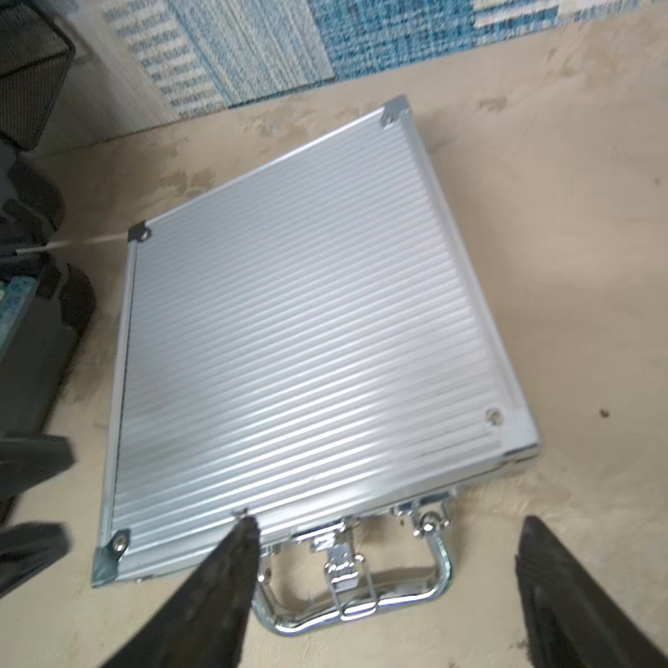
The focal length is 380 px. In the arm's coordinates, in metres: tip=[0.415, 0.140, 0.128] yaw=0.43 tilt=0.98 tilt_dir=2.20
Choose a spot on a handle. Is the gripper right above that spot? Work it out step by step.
Handle: pixel (356, 603)
Going straight down, the gripper lands at: (454, 547)
Offset right in the image: about -0.052 m
Offset up in the image: about -0.024 m
Image right, in the arm's axes = (cos(yaw), sin(yaw)) = (cos(0.43), sin(0.43)) = (0.909, 0.417)
Image up, in the arm's axes = (-sin(yaw), cos(yaw)) = (-0.417, 0.909)
Move = offset right * image right + offset up * image up = -0.052 * (0.909, 0.417) + (-0.024) * (-0.417, 0.909) = (-0.037, -0.043) m
Goal = tip + move = (0.415, 0.140) + (-0.037, -0.043) = (0.378, 0.097) m
Length of the move = sqrt((-0.037)^2 + (-0.043)^2) = 0.057 m
Lined up (within 0.02 m)? 0.057 >= 0.02, so no
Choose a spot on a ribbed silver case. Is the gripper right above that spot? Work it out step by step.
Ribbed silver case: pixel (319, 394)
Going straight down, the gripper lands at: (454, 547)
Offset right in the image: about -0.051 m
Offset up in the image: about 0.060 m
Image right, in the arm's axes = (cos(yaw), sin(yaw)) = (cos(0.43), sin(0.43)) = (0.909, 0.417)
Image up, in the arm's axes = (-sin(yaw), cos(yaw)) = (-0.417, 0.909)
Move = offset right * image right + offset up * image up = -0.051 * (0.909, 0.417) + 0.060 * (-0.417, 0.909) = (-0.071, 0.033) m
Goal = tip + move = (0.415, 0.140) + (-0.071, 0.033) = (0.344, 0.173) m
Length of the move = sqrt((-0.071)^2 + 0.033^2) = 0.078 m
Lined up (within 0.02 m)? 0.078 >= 0.02, so no
